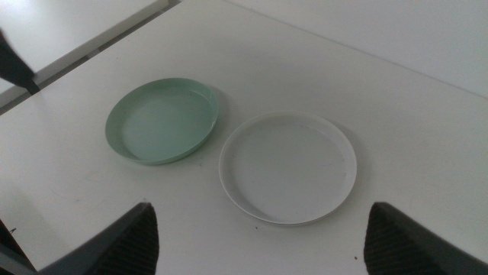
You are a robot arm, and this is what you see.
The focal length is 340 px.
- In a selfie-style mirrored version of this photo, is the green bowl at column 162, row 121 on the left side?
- no
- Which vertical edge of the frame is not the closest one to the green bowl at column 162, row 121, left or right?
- right
